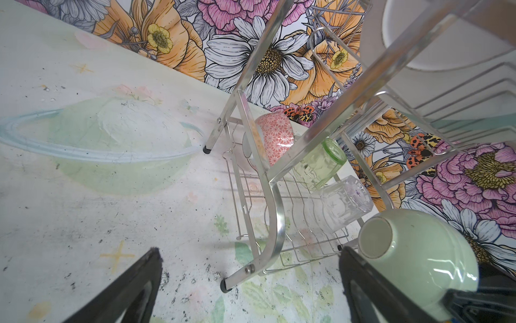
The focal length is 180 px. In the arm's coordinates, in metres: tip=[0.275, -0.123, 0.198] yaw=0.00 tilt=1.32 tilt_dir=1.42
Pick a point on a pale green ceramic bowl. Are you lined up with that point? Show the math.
Pale green ceramic bowl: pixel (418, 251)
Spot straight below the gripper: (162, 314)
Error right in the picture ≈ 0.204 m
Error up in the picture ≈ 0.040 m
Picture right, in the arm's axes = (cos(yaw), sin(yaw)) = (cos(0.00), sin(0.00)) = (1.000, 0.000)
Picture up, in the arm's axes = (-sin(yaw), cos(yaw)) = (0.000, 1.000)
Move = error right * picture right + error up * picture up = 0.204 * (1.000, 0.000) + 0.040 * (0.000, 1.000) = (0.204, 0.040) m
New position = tip + move = (0.275, -0.123) + (0.204, 0.040) = (0.479, -0.083) m
Distance to move = sqrt(0.204^2 + 0.040^2) = 0.208 m
Lined up (within 0.02 m)? 0.208 >= 0.02, so no
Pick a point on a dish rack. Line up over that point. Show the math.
Dish rack: pixel (359, 105)
Spot straight below the gripper: (162, 314)
Error right in the picture ≈ 0.051 m
Error up in the picture ≈ 0.087 m
Picture right, in the arm's axes = (cos(yaw), sin(yaw)) = (cos(0.00), sin(0.00)) = (1.000, 0.000)
Picture up, in the arm's axes = (-sin(yaw), cos(yaw)) = (0.000, 1.000)
Move = error right * picture right + error up * picture up = 0.051 * (1.000, 0.000) + 0.087 * (0.000, 1.000) = (0.051, 0.087) m
New position = tip + move = (0.275, -0.123) + (0.051, 0.087) = (0.326, -0.036) m
Distance to move = sqrt(0.051^2 + 0.087^2) = 0.101 m
Already lined up (within 0.02 m)? 0.101 >= 0.02, so no
